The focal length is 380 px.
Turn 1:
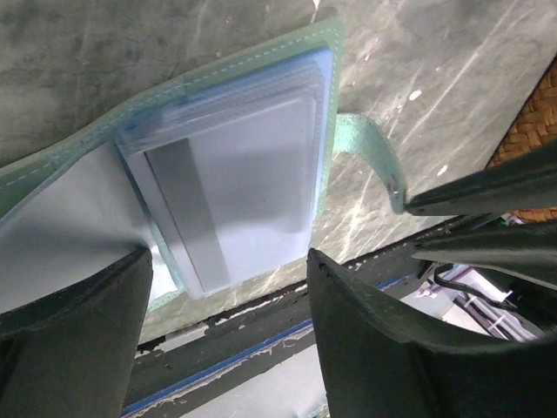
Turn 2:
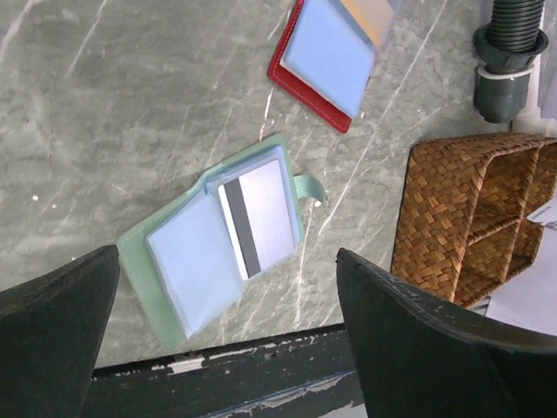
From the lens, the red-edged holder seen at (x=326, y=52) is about 11.8in away.
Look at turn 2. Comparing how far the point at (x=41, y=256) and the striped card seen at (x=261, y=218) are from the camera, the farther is the striped card seen at (x=261, y=218).
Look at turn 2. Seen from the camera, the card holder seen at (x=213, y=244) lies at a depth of 10.5in.
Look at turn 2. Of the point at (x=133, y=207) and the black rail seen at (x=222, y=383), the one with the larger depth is the black rail seen at (x=222, y=383).
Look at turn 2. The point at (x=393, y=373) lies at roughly 3.8in from the camera.
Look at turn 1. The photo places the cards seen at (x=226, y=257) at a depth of 5.9in.
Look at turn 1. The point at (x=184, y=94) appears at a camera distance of 4.3in.
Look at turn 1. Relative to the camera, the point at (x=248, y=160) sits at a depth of 4.7in.
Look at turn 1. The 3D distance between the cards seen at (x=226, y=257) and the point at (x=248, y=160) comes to 1.9in.
